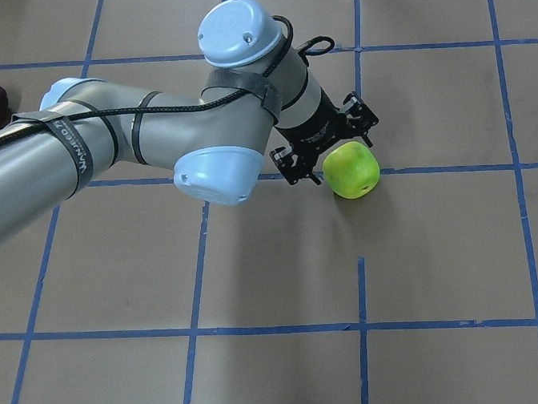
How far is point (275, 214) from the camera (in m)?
0.864
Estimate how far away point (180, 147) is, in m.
0.525
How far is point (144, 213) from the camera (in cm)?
87.5
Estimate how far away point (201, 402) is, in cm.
75.3
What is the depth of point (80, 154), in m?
0.472
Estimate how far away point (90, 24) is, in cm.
104.1
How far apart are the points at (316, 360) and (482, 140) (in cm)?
42.5
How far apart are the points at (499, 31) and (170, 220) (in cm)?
64.4
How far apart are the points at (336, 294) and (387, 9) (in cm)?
52.7
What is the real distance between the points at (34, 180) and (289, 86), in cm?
25.9
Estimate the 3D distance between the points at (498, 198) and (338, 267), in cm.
26.6
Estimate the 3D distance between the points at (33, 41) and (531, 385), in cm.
102.5
